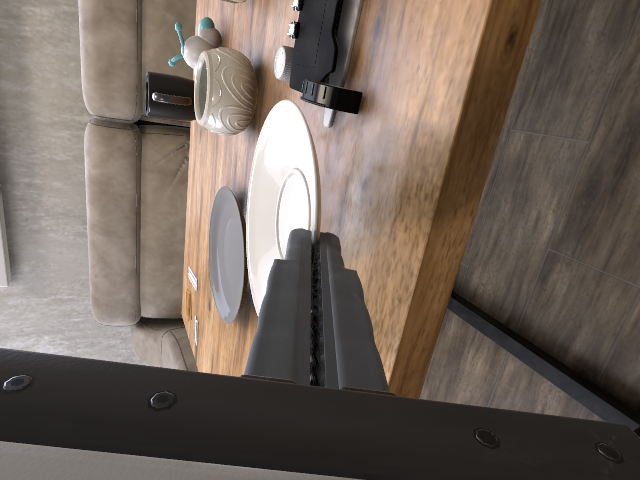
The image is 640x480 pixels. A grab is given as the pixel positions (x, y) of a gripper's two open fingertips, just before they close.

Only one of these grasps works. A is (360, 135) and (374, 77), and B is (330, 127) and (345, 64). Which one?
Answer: B

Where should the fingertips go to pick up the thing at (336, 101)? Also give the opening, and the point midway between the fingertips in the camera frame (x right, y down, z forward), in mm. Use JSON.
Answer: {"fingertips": [[332, 122], [343, 70]], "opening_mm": 39, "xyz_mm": [14, -112, 304]}

